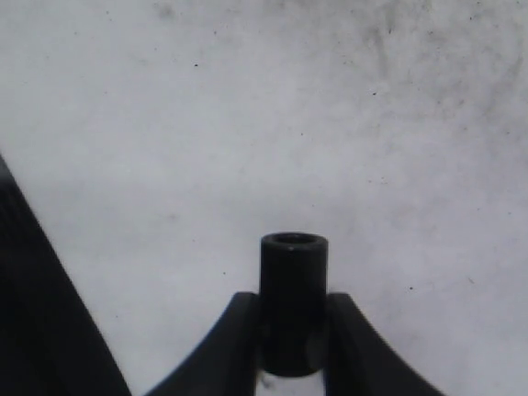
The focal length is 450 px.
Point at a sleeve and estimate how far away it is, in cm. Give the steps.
Location: (294, 266)
Endpoints: (292, 377), (294, 233)
Span in the image = sqrt((294 - 292)**2 + (377 - 233)**2) = 144 px
Actual span ~ 3.7 cm
Distance = focal length * actual span / span in the image = 450 * 3.7 / 144 = 11.6 cm
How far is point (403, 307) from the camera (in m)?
0.290
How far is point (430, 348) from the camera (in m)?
0.294
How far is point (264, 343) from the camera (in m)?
0.112
